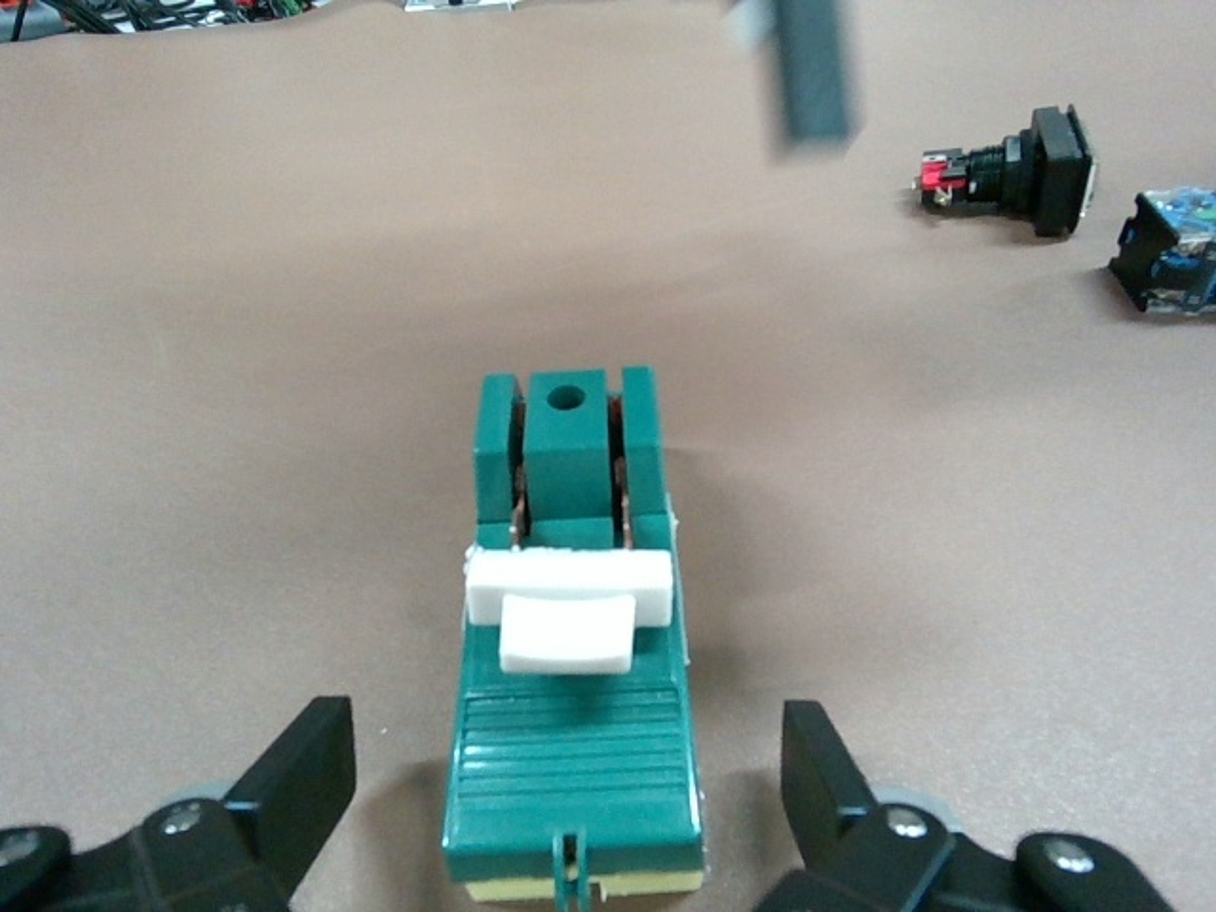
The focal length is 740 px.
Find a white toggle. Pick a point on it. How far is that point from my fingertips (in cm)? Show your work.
Where the fingertips would meet: pixel (567, 742), depth ~ 16.4 cm
White toggle: pixel (565, 610), depth ~ 13.4 cm
Ahead = object depth - fingertip depth = 13.4 - 16.4 = -3.0 cm
Right of the fingertips ~ 0.1 cm
Down from the fingertips ~ -3.6 cm
Straight-line distance = sqrt(ahead**2 + right**2 + down**2) = sqrt((-3.0)**2 + 0.1**2 + (-3.6)**2) = 4.7 cm
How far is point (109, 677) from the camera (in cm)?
17.6
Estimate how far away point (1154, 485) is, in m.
0.200
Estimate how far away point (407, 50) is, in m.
0.503
